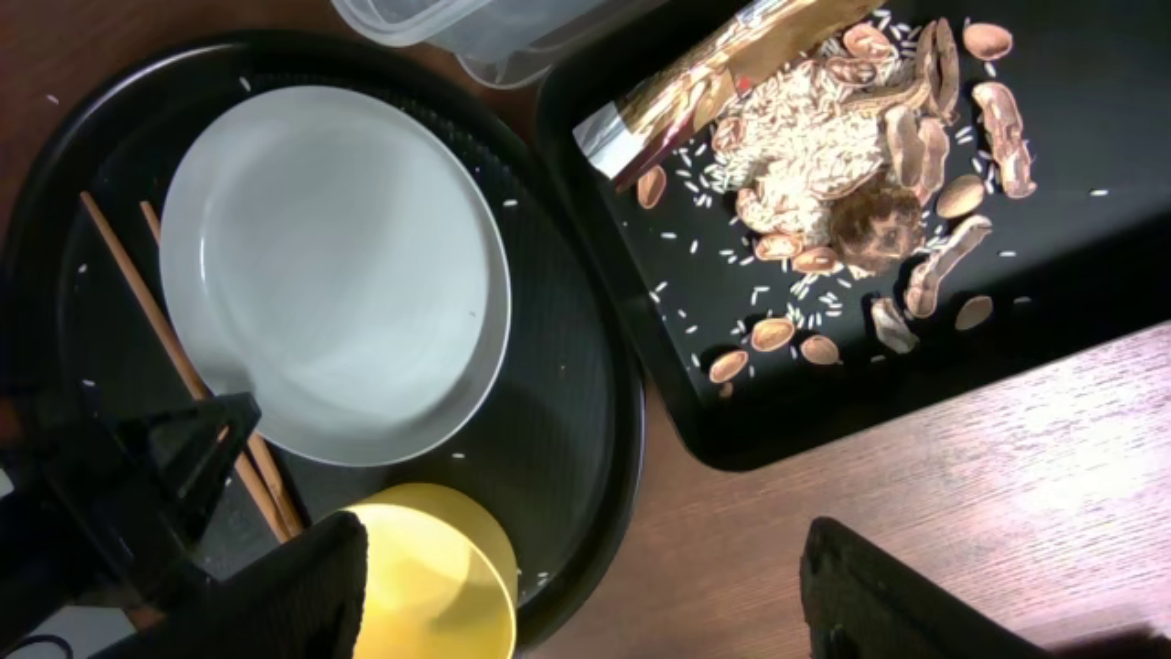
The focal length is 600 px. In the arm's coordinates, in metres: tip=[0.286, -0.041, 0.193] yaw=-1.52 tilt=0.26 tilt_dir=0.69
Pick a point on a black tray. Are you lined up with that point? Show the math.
Black tray: pixel (1087, 240)
Where the gripper would land: (646, 319)
Error right in the image ≈ 0.182 m
Error up in the image ≈ 0.038 m
Image right, in the arm's axes = (cos(yaw), sin(yaw)) = (cos(-1.52), sin(-1.52)) = (0.051, -0.999)
Image up, in the arm's axes = (-sin(yaw), cos(yaw)) = (0.999, 0.051)
Move = error right × image right + error up × image up = 0.182 × (0.051, -0.999) + 0.038 × (0.999, 0.051) = (0.047, -0.180) m
New position = tip + move = (0.286, -0.041) + (0.047, -0.180) = (0.333, -0.221) m
Length of the move = √(0.047² + (-0.180)²) = 0.186 m
Lined up (within 0.02 m)? 0.186 ≥ 0.02, so no
